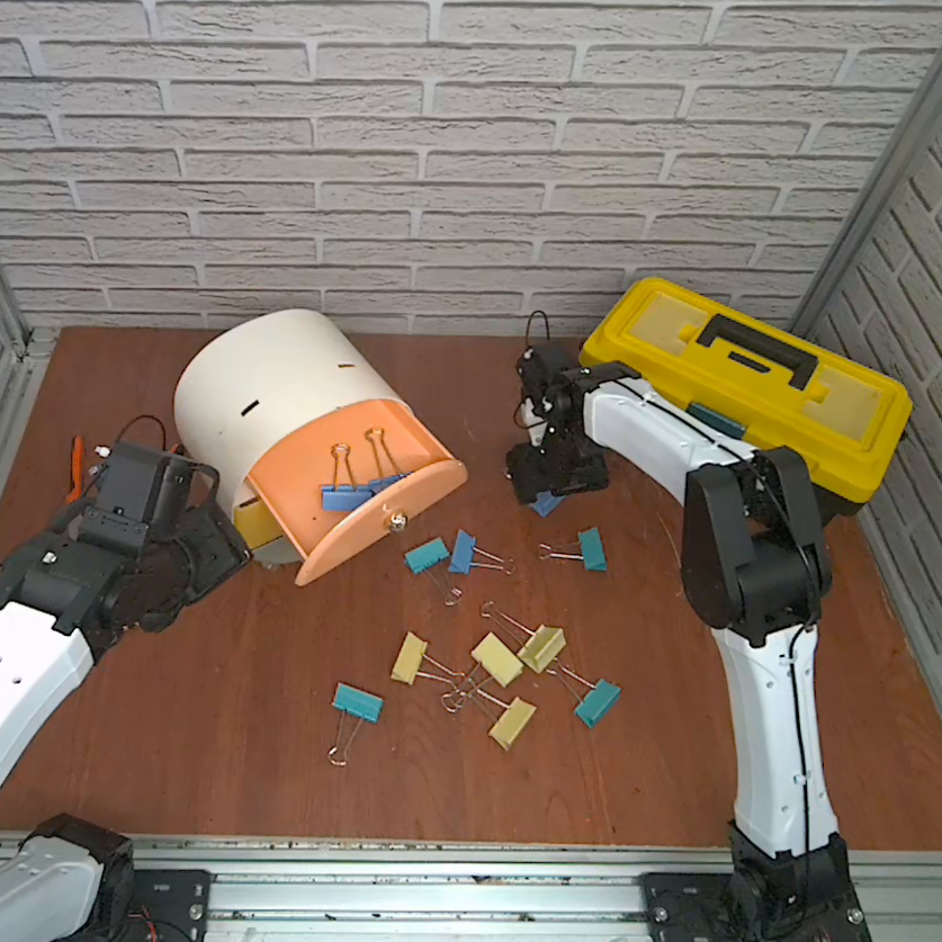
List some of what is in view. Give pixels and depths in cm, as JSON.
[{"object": "orange top drawer", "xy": [290, 484], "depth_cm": 84.3}, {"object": "aluminium base rail", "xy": [452, 908], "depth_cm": 77.2}]
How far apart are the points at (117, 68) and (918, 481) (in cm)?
108.2
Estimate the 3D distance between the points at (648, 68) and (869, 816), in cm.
83.6
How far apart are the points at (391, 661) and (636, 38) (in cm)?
75.1
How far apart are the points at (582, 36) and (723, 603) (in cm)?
64.7
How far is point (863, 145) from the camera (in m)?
1.024
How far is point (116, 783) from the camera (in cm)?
83.3
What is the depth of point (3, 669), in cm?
47.7
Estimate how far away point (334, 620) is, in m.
0.947
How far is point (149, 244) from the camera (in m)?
1.147
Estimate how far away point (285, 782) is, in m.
0.833
